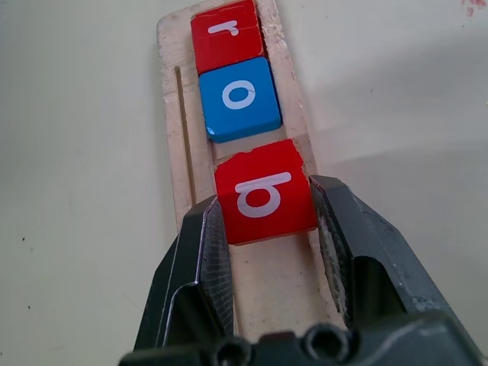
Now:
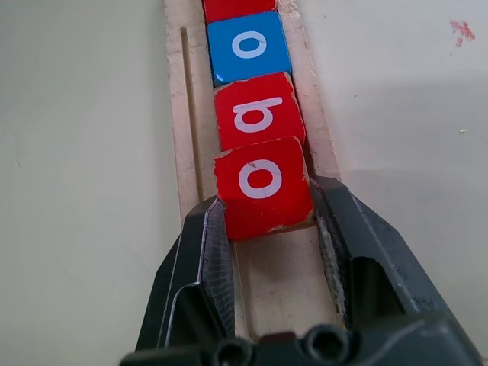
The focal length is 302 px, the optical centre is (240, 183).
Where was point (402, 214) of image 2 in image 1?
[420, 219]
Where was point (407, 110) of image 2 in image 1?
[410, 113]
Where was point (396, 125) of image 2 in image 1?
[401, 131]
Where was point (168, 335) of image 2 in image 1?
on the gripper
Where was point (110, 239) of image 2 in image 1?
hidden
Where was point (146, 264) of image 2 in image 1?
hidden
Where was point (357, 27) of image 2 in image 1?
[347, 39]
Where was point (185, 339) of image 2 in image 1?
on the gripper
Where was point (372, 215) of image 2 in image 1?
on the gripper
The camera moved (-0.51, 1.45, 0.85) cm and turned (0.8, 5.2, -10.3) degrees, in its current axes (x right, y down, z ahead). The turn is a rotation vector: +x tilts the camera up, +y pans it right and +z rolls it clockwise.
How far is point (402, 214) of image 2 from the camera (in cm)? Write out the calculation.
In image 1: (420, 219)
Lens distortion: small
Corrected for the turn = (420, 219) rotated by (-0.8, -5.2, 10.3) degrees = (376, 249)
Shift in y = 249 - 214 = 35 px
Pixels from centre = 249 - 183 = 66 px
Depth = (focal length * move down - pixels from centre * move ahead) / shift = (302 * 1.45 - 66 * 0.85) / 35 = (437.9 - 56.1) / 35 = 381.8 / 35 = 10.9 cm
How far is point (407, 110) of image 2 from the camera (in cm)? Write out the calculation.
In image 1: (410, 113)
Lens distortion: small
Corrected for the turn = (410, 113) rotated by (-0.8, -5.2, 10.3) degrees = (384, 148)
Shift in y = 148 - 110 = 38 px
Pixels from centre = 148 - 183 = -35 px
Depth = (focal length * move down - pixels from centre * move ahead) / shift = (302 * 1.45 - (-35) * 0.85) / 38 = (437.9 - (-29.75)) / 38 = 467.65 / 38 = 12.3 cm
